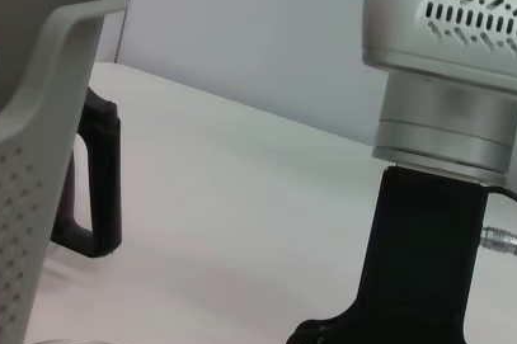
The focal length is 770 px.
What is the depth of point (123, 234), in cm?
52.7
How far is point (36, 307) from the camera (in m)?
0.43
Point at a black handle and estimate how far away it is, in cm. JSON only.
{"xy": [98, 128], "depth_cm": 43.0}
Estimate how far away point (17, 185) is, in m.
0.28
